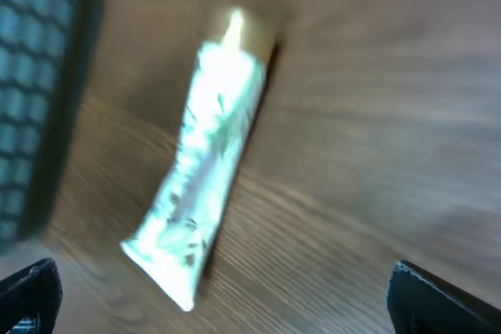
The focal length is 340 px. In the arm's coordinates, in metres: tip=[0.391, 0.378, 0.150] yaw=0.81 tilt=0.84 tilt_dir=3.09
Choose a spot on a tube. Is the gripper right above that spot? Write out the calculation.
Tube: pixel (204, 166)
Going straight down, the gripper lands at: (358, 242)
Offset right in the picture ≈ -0.094 m
Offset up in the picture ≈ 0.050 m
Picture right, in the arm's axes = (cos(yaw), sin(yaw)) = (cos(0.81), sin(0.81)) = (0.689, 0.724)
Picture up, in the arm's axes = (-sin(yaw), cos(yaw)) = (-0.724, 0.689)
Move = offset right × picture right + offset up × picture up = -0.094 × (0.689, 0.724) + 0.050 × (-0.724, 0.689) = (-0.101, -0.034) m
Target = tip + move = (0.391, 0.378) + (-0.101, -0.034) = (0.290, 0.344) m
Length of the move = √((-0.101)² + (-0.034)²) = 0.107 m
Lined up (within 0.02 m)? 0.107 ≥ 0.02, so no
